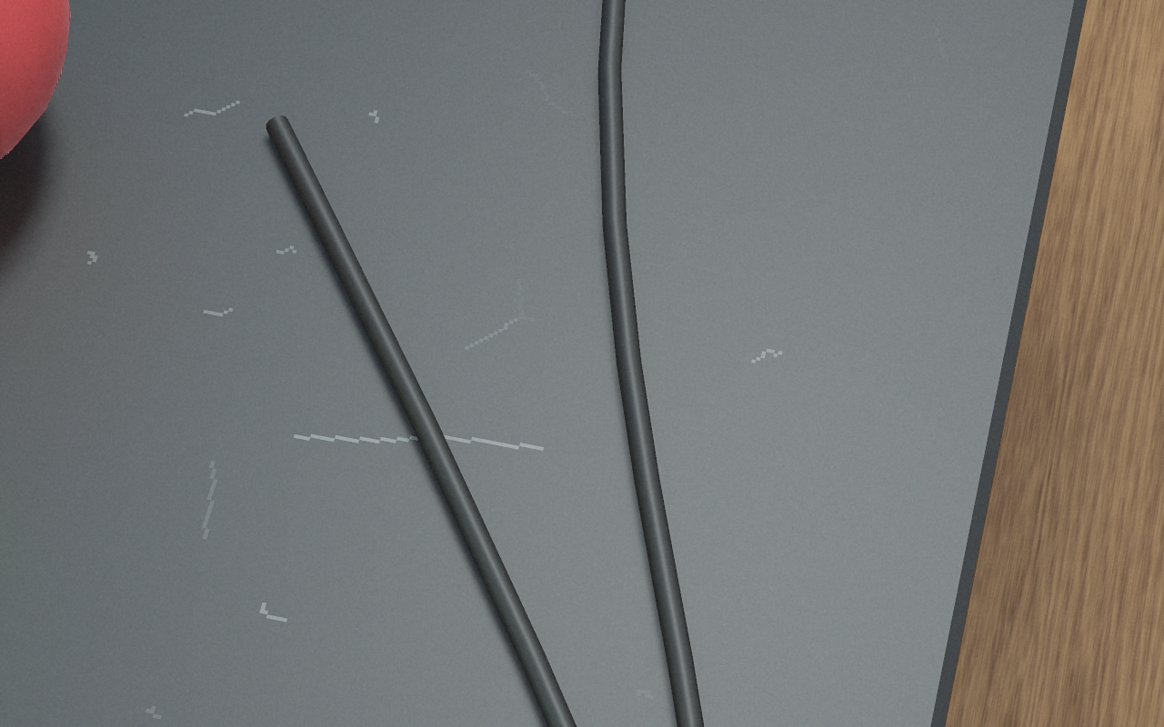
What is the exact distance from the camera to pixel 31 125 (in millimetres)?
632

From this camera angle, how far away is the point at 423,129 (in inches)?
25.73

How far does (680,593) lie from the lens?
60.0 centimetres

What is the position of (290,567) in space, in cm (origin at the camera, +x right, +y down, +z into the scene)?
(-4.6, 3.3, 60.5)

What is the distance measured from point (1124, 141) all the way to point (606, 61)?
2.950 feet

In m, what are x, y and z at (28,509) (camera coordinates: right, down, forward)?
(-0.089, 0.023, 0.611)

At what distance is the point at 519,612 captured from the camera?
1.956 ft

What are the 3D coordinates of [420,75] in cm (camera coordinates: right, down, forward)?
(-2.8, -5.0, 66.0)

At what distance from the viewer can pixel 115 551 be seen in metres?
0.607

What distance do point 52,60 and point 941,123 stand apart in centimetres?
15.2

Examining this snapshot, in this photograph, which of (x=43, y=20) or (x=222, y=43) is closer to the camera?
(x=43, y=20)

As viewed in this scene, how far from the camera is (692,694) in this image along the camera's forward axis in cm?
58.8

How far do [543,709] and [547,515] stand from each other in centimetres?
3.7

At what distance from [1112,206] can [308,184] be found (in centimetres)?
90.7

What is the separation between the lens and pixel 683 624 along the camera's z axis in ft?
1.954

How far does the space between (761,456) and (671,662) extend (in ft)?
0.141

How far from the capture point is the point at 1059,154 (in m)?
1.526

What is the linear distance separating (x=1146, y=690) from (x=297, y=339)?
0.812 m

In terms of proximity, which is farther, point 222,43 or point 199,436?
point 222,43

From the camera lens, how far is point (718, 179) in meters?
0.648
